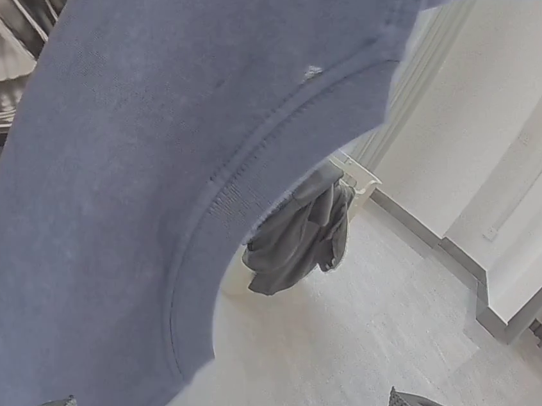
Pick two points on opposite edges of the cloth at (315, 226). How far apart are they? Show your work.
Physical size ≈ 29.3 cm
Edges: (252, 290), (352, 190)
Size in pixels = √((352 − 252)² + (290 − 190)²) = 141 px
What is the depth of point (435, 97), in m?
1.877
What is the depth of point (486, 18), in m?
1.539
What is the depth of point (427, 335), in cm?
102.6
